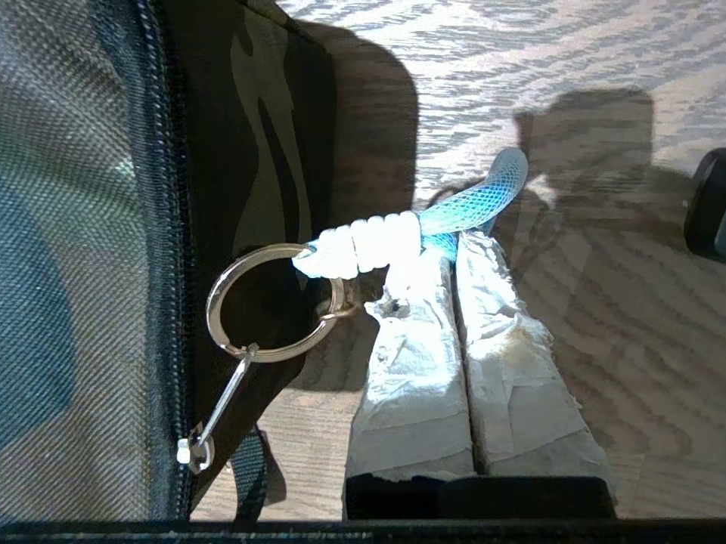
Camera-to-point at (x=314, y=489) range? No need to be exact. Depth: 32 centimeters.
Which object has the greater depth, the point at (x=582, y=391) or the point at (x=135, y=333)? The point at (x=582, y=391) sits farther back.
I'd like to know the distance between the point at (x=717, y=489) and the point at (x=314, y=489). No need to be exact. I'd say 25 centimeters.
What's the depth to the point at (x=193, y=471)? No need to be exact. About 13 centimeters from the camera.
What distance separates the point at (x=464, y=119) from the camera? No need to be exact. About 25 centimeters from the camera.
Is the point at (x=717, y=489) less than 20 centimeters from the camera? No.
